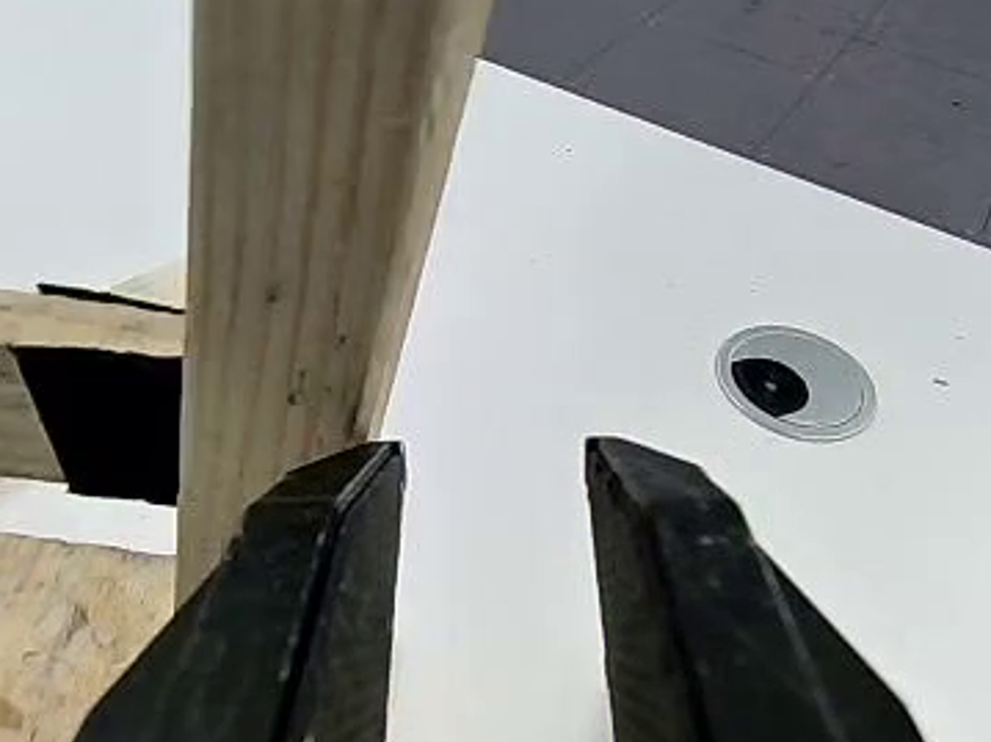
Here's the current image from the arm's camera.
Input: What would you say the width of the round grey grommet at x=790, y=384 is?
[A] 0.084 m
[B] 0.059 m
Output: [B]
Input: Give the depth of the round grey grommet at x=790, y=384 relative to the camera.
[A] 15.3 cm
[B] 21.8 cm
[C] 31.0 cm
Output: [C]
